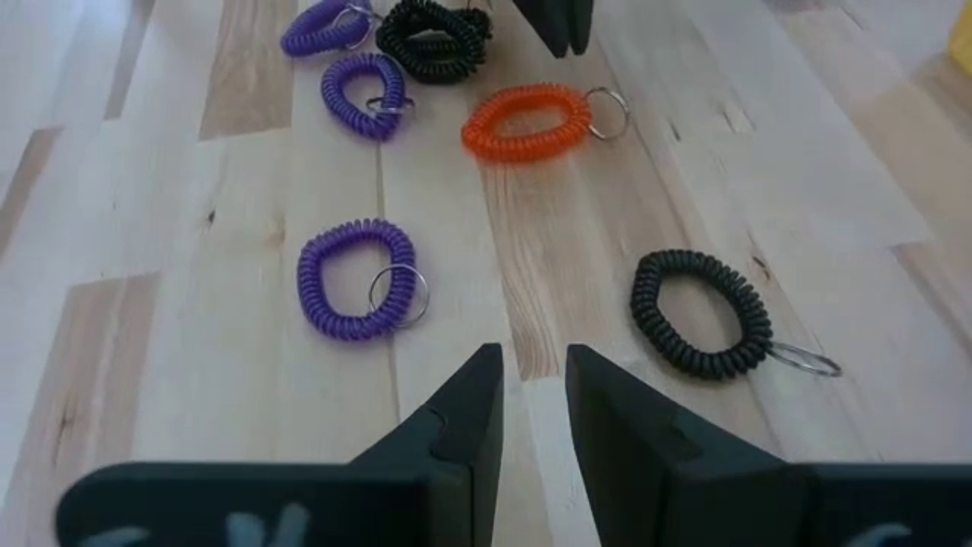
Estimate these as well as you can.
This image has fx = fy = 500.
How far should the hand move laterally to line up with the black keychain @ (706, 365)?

Approximately 63 mm to the right.

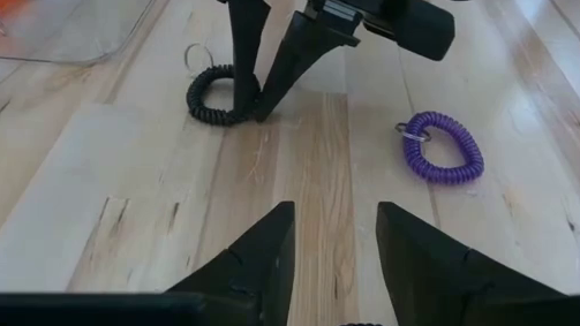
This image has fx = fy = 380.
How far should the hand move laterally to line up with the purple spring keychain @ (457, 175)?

Approximately 76 mm to the right.

